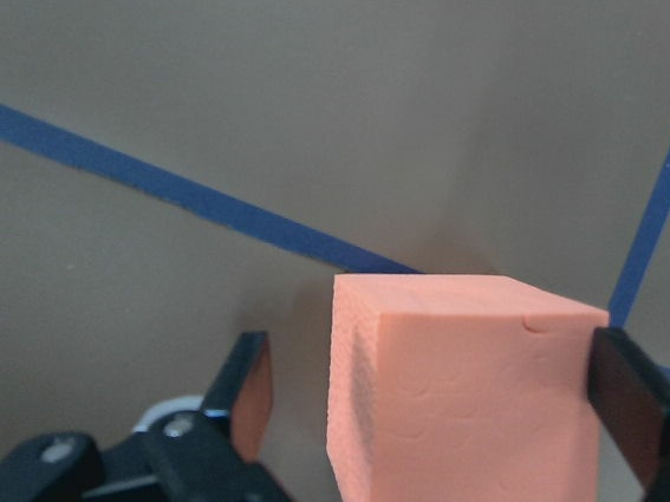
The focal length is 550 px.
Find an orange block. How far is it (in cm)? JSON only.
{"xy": [457, 402], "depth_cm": 13.2}
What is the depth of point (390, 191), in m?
0.20
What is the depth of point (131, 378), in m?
0.17
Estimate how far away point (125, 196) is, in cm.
17.3
